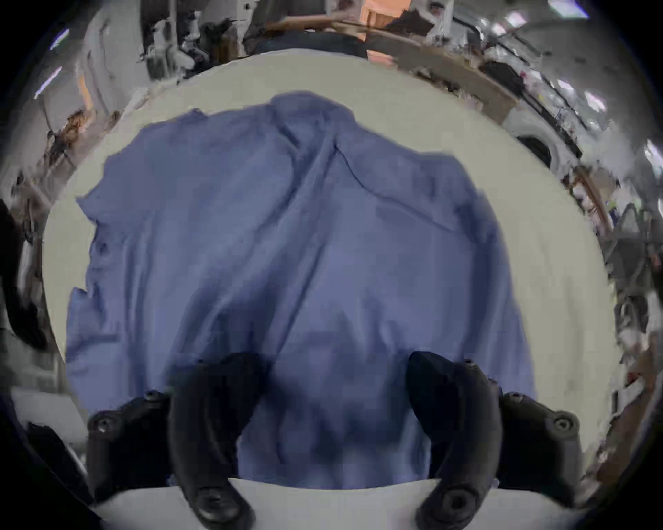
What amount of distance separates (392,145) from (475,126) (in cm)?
31.6

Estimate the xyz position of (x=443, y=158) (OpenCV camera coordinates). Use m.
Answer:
(0.119, -0.114, 0.166)

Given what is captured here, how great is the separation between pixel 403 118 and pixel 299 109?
4.89 inches

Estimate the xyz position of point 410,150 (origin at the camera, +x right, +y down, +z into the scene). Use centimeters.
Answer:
(7.7, -11.2, 16.0)

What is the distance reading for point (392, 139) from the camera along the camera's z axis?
0.161 metres

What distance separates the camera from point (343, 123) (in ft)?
0.528

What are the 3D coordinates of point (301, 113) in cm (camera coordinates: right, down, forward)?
(-3.1, -15.5, 16.0)

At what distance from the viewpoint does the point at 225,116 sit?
147 mm

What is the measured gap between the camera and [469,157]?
0.183 meters

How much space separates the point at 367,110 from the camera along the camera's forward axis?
177mm

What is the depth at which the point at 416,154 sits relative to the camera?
0.525 ft

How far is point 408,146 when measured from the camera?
16.1cm

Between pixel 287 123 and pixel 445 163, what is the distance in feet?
0.536

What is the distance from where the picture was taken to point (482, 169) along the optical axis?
0.588 feet

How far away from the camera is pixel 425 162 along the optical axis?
0.160 meters

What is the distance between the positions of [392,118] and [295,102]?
0.366 feet
